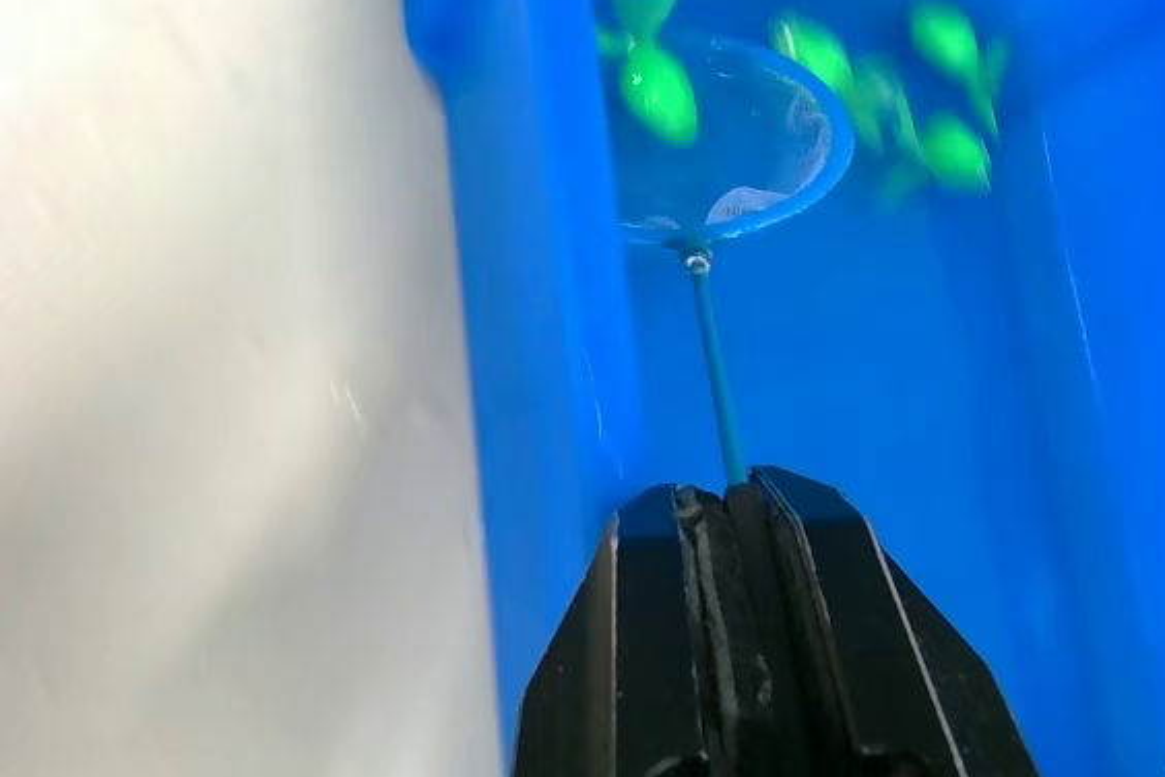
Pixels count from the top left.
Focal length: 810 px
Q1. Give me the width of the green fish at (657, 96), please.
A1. Roughly 0.02 m

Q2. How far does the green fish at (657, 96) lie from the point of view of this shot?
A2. Roughly 0.17 m

